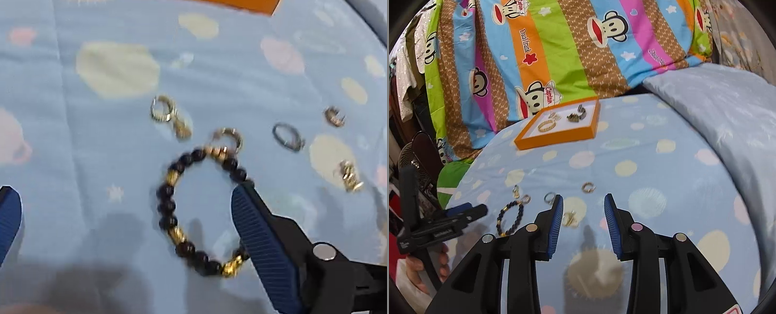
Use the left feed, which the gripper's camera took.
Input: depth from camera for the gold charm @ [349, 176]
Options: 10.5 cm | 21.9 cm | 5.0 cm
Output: 21.9 cm
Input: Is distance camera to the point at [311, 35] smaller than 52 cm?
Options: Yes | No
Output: Yes
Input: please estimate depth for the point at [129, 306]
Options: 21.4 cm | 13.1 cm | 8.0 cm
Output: 13.1 cm
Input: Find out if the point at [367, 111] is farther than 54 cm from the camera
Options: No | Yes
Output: No
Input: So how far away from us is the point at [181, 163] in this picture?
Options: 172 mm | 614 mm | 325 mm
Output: 172 mm
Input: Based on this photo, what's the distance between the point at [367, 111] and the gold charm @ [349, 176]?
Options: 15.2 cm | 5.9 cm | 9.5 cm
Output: 9.5 cm
